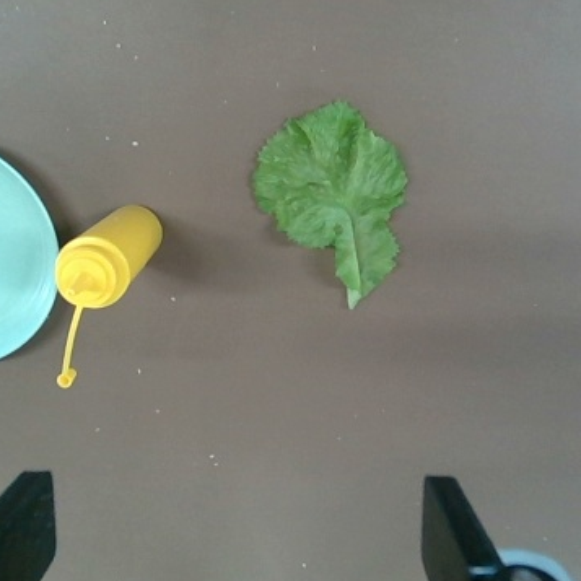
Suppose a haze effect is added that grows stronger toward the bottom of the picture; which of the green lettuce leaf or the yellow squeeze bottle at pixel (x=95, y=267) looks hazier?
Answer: The yellow squeeze bottle.
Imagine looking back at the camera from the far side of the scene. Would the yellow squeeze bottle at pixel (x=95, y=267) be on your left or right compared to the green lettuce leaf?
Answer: Right.
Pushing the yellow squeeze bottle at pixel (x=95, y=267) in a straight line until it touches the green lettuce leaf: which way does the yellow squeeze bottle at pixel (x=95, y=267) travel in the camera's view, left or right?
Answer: Right.
